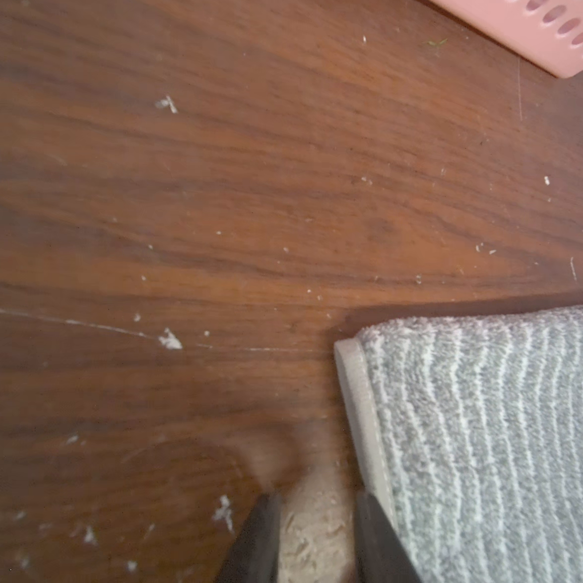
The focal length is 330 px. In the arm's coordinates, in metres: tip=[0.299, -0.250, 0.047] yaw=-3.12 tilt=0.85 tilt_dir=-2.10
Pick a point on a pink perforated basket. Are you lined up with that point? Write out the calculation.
Pink perforated basket: at (563, 26)
Going straight down, the gripper lands at: (287, 477)
Offset right in the picture ≈ 0.123 m
Offset up in the picture ≈ 0.192 m
Picture right, in the arm's axes = (cos(yaw), sin(yaw)) = (cos(-3.12), sin(-3.12)) = (-1.000, -0.022)
Picture up, in the arm's axes = (-sin(yaw), cos(yaw)) = (0.022, -1.000)
Move = offset right × picture right + offset up × picture up = 0.123 × (-1.000, -0.022) + 0.192 × (0.022, -1.000) = (-0.119, -0.195) m
Goal = tip + move = (0.299, -0.250) + (-0.119, -0.195) = (0.180, -0.445) m
Distance to move = √((-0.119)² + (-0.195)²) = 0.228 m
Lined up (within 0.02 m)? 0.228 ≥ 0.02, so no
